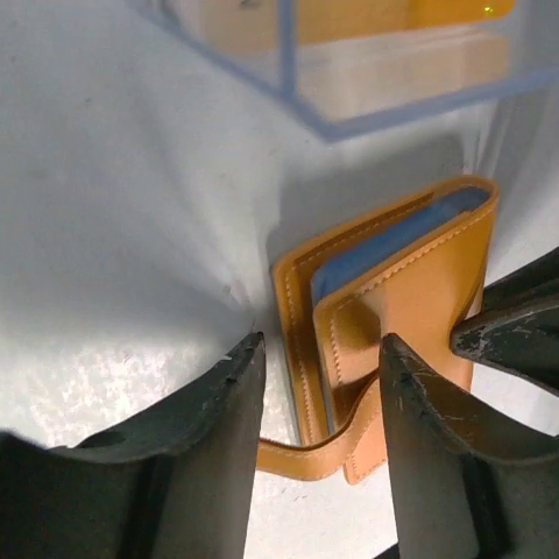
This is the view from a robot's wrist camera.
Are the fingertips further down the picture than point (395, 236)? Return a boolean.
true

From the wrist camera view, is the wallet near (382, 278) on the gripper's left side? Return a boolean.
false

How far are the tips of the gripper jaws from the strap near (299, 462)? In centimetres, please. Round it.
4

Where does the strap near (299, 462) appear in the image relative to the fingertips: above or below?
below

